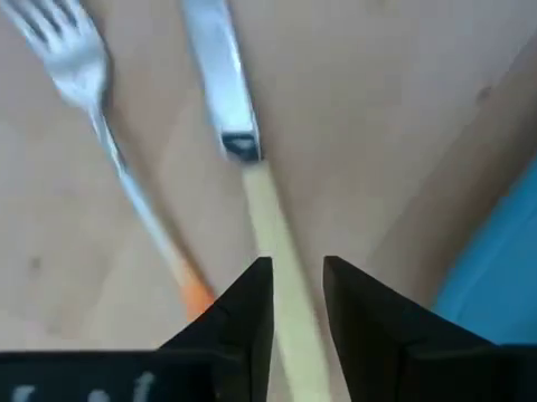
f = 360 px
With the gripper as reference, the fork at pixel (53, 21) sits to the left.
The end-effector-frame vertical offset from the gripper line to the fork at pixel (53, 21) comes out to three inches up.
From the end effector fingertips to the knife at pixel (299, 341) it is three inches.
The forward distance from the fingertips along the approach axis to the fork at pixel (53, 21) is two inches.
